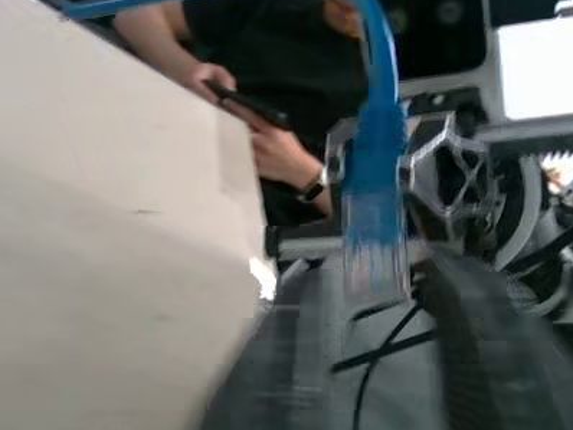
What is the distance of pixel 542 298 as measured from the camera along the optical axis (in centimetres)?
32.2

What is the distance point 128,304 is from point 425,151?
0.20 meters

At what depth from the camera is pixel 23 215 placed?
311 millimetres

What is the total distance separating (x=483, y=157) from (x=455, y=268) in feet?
0.28

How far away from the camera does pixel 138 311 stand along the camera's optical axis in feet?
0.99

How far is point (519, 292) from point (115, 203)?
1.095 feet

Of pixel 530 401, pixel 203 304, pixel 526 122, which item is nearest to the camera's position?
pixel 530 401

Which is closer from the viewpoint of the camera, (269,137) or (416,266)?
(416,266)

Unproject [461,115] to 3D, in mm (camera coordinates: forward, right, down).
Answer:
(176, 54, -31)

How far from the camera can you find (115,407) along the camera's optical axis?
0.788 ft

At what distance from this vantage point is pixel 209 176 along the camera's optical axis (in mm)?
508

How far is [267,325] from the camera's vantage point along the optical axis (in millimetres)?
77

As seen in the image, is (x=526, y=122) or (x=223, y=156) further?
(x=223, y=156)

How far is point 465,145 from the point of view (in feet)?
0.53

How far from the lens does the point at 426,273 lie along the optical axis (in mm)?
93

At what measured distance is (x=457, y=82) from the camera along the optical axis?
0.18 meters

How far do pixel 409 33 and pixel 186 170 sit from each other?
0.33 metres

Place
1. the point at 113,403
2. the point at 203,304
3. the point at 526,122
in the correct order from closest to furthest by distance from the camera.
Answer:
1. the point at 526,122
2. the point at 113,403
3. the point at 203,304

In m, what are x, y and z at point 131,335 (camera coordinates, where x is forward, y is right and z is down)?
(0.282, -0.076, 0.060)

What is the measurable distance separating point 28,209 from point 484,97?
0.805 ft

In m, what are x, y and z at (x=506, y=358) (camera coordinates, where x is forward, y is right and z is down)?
(0.065, 0.026, 0.017)
